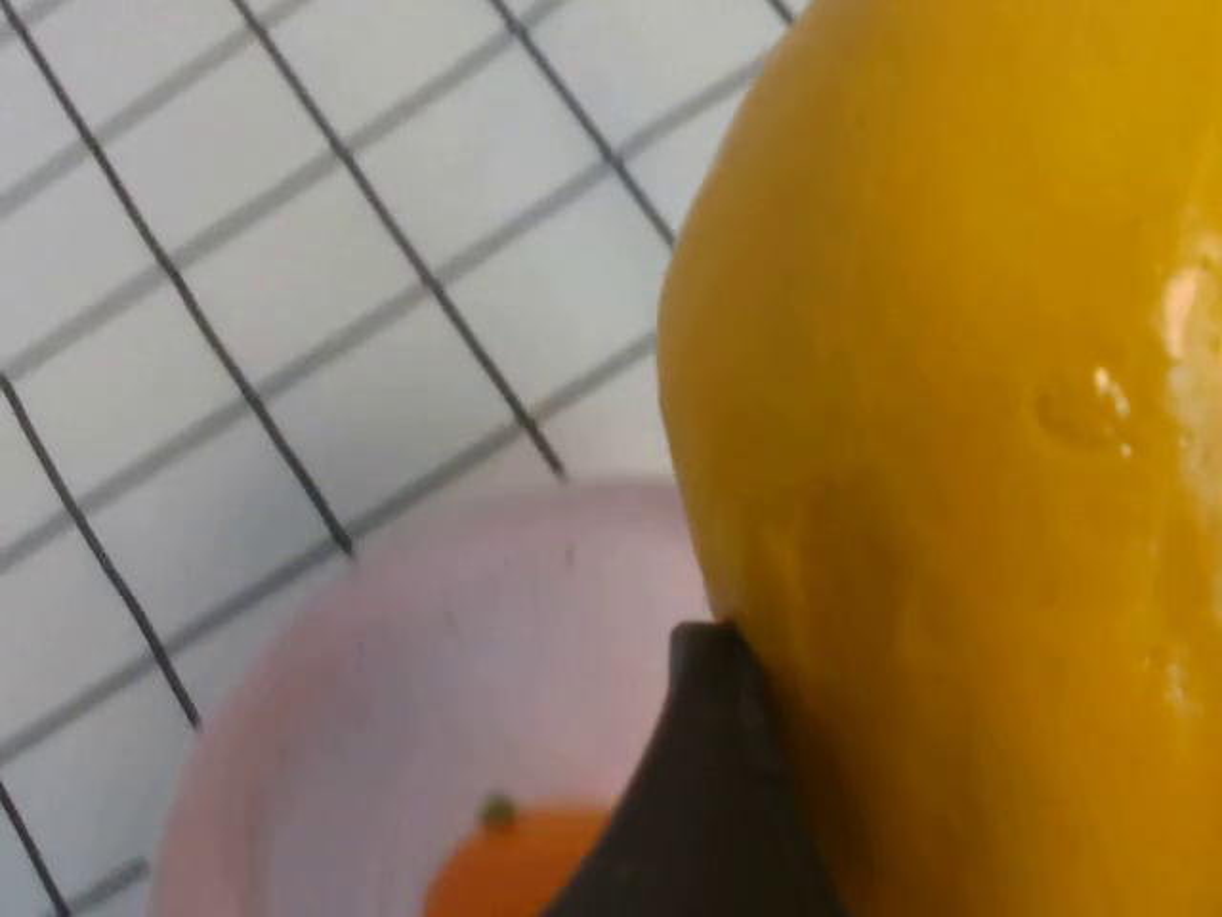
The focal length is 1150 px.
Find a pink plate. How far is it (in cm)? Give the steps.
Position in the image: (482, 660)
Opposite edges: (343, 582), (476, 810)
Span in the image = sqrt((476 - 343)^2 + (810 - 582)^2) = 264 px
Real span: about 5.3 cm
Depth = focal length * real span / span in the image = 1150 * 5.3 / 264 = 23.1 cm
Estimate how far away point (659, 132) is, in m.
0.239
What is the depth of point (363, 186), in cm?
25.2
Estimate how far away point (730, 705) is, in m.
0.094
